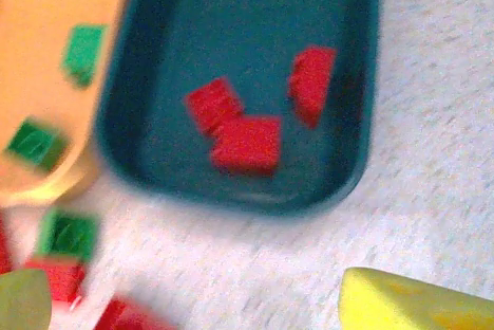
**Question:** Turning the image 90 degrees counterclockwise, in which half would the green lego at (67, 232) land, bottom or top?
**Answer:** bottom

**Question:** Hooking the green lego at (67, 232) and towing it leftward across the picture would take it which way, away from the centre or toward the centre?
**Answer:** away from the centre

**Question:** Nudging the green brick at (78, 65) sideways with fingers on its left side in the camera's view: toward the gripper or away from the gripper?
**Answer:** toward the gripper

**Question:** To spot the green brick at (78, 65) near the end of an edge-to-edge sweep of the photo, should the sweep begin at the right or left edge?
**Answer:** right

